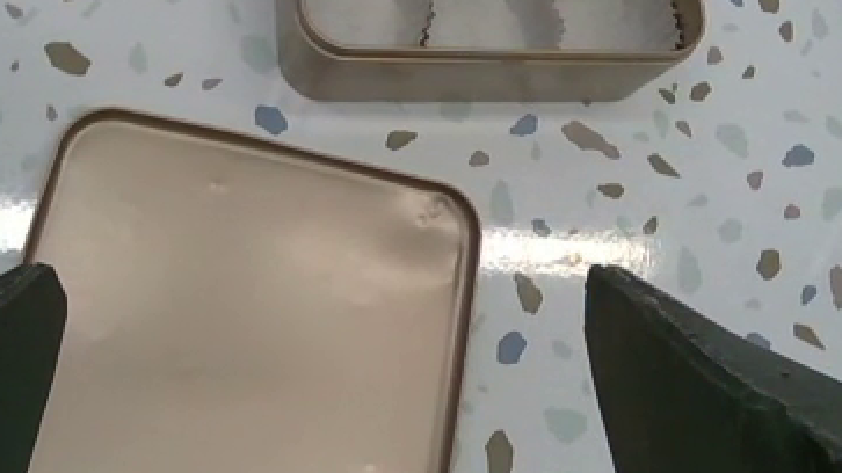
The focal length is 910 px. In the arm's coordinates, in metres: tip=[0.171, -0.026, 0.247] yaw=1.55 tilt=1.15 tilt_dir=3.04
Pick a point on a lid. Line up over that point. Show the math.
Lid: pixel (240, 402)
Going straight down, the gripper lands at: (232, 359)
Gap right in the image ≈ 0.003 m
Gap up in the image ≈ -0.017 m
Image right, in the arm's axes = (cos(yaw), sin(yaw)) = (cos(1.55), sin(1.55)) = (0.021, 1.000)
Image up, in the arm's axes = (-sin(yaw), cos(yaw)) = (-1.000, 0.021)
Move = gap right × image right + gap up × image up = 0.003 × (0.021, 1.000) + (-0.017) × (-1.000, 0.021) = (0.017, 0.003) m
Goal = tip + move = (0.171, -0.026) + (0.017, 0.003) = (0.188, -0.023) m
Distance to move = √(0.017² + 0.003²) = 0.017 m
Lined up before moving (within 0.02 m)? 0.017 < 0.02, so yes
